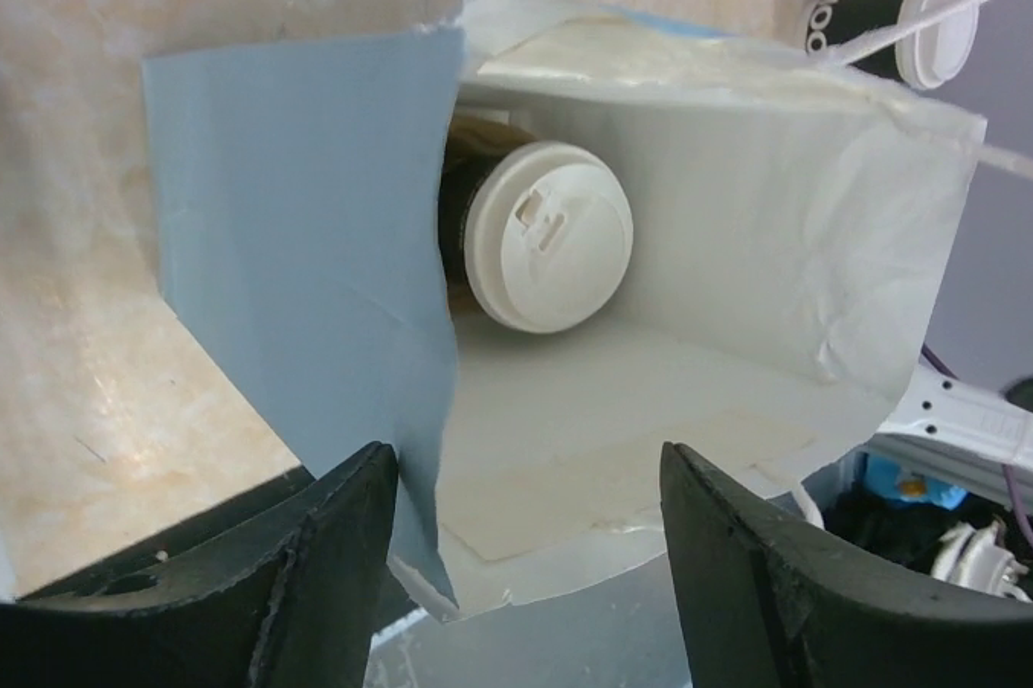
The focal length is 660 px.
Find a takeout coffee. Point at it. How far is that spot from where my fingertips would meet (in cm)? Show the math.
Where the fingertips would meet: at (526, 452), depth: about 14.9 cm
Takeout coffee: at (550, 237), depth: about 30.0 cm
Forward = object depth - fingertip depth = 30.0 - 14.9 = 15.1 cm
Right of the fingertips: about 1.1 cm
Down from the fingertips: about -7.8 cm
Total distance = sqrt(forward^2 + right^2 + down^2) = sqrt(15.1^2 + 1.1^2 + (-7.8)^2) = 17.0 cm
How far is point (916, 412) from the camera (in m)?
0.49
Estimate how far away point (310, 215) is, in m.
0.17
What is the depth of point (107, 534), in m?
0.34
